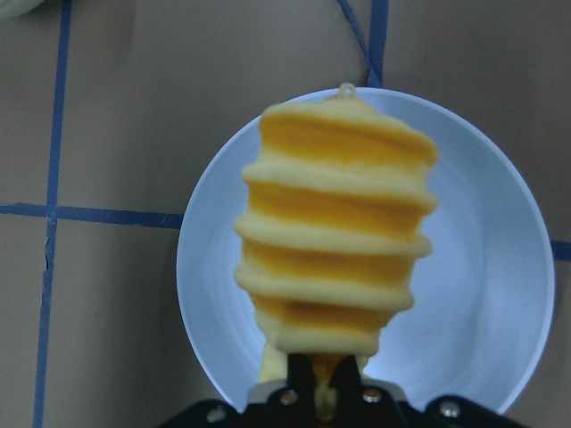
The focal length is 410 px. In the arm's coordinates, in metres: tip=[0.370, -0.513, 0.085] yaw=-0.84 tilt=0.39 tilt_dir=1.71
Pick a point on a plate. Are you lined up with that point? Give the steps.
Plate: pixel (470, 339)
Where the gripper would land: (357, 325)
Offset right in the picture ≈ 0.061 m
Offset up in the picture ≈ -0.005 m
Picture right, in the arm's axes = (cos(yaw), sin(yaw)) = (cos(-0.84), sin(-0.84)) = (0.667, -0.745)
Picture up, in the arm's axes = (-sin(yaw), cos(yaw)) = (0.745, 0.667)
Move = offset right × picture right + offset up × picture up = 0.061 × (0.667, -0.745) + (-0.005) × (0.745, 0.667) = (0.037, -0.049) m
New position = tip + move = (0.370, -0.513) + (0.037, -0.049) = (0.407, -0.562) m
Length of the move = √(0.037² + (-0.049)²) = 0.061 m
Lined up (within 0.02 m)? 0.061 ≥ 0.02, so no
